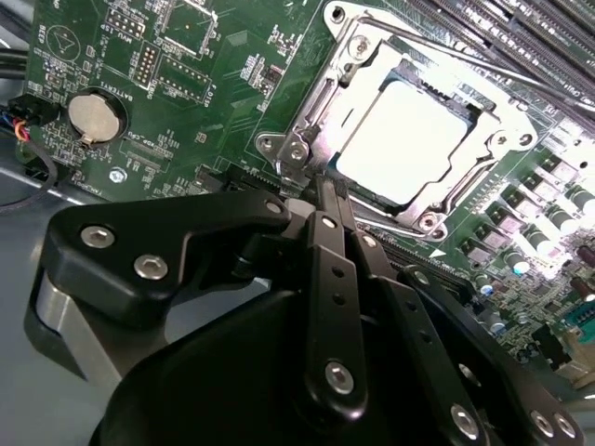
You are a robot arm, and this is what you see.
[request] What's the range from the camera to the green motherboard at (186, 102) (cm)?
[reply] 14.9 cm.
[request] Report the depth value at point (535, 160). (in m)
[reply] 0.160 m.
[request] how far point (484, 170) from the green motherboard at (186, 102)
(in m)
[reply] 0.129 m.
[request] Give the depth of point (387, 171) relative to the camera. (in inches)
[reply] 6.1 in.
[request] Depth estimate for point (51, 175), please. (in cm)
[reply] 15.0 cm.
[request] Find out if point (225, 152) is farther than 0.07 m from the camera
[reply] Yep.
